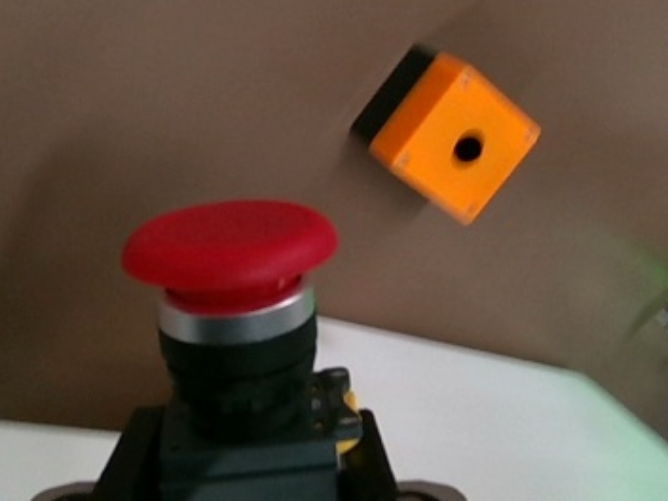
Which lies at the greater depth: the spot at (x=501, y=321) or the button @ (x=232, y=260)? Return JSON. Answer: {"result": "spot at (x=501, y=321)"}
Using depth, how far is the spot at (x=570, y=477) from the button @ (x=232, y=260)? In millimeters, please. Return JSON. Answer: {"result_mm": 437}
Check whether the spot at (x=300, y=437) lies at a greater depth than the spot at (x=342, y=262). Return JSON. Answer: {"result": false}
Give me the direct distance from the spot at (x=300, y=437) to the spot at (x=342, y=262). In millimeters, please. Return JSON. Answer: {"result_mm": 395}
Can you tell how far the spot at (x=570, y=477) is from the camera? In millimeters, please. Return JSON. Answer: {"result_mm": 498}
